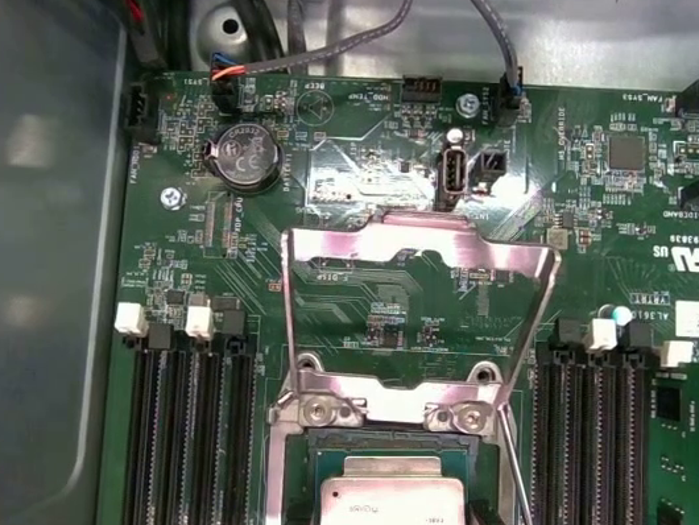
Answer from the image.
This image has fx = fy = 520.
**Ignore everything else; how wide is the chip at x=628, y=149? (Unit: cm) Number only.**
1.1

